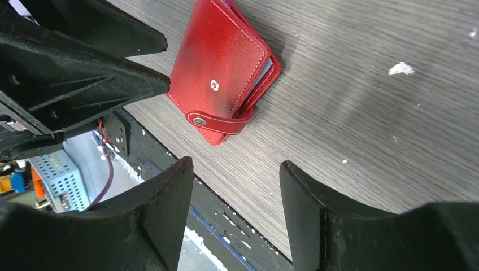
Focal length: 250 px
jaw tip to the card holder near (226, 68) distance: 6.8 cm
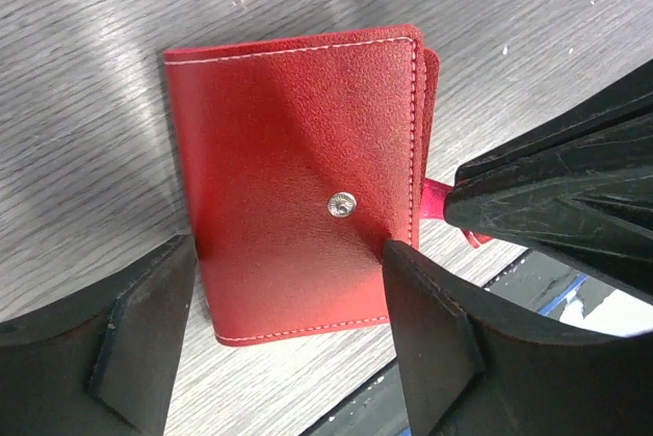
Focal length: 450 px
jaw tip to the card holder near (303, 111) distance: 4.7 cm
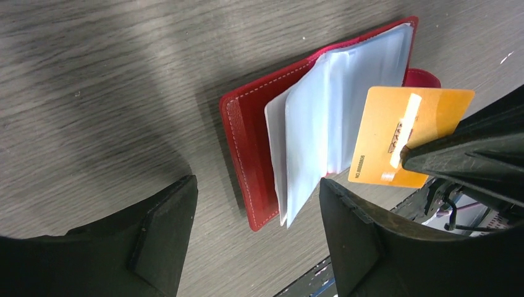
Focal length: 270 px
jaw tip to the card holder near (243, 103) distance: 4.4 cm
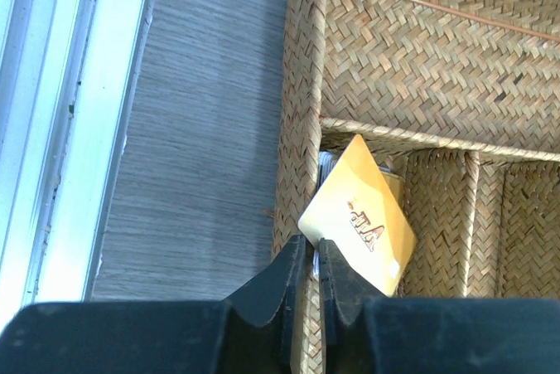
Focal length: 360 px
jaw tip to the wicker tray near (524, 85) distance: 22.4 cm
